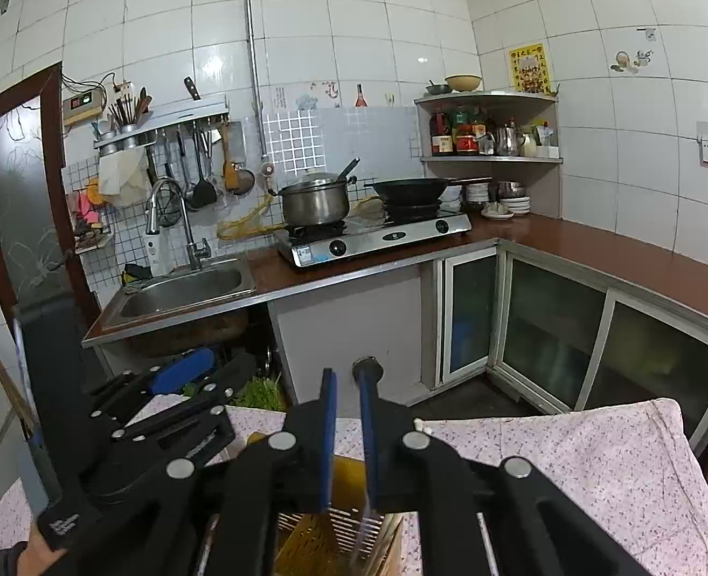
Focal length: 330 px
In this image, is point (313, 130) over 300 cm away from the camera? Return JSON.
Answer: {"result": false}
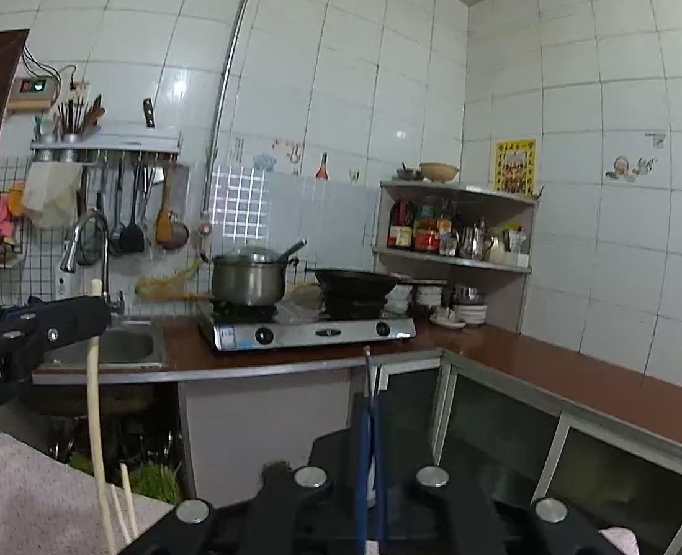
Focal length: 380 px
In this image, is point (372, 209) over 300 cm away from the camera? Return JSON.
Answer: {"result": false}
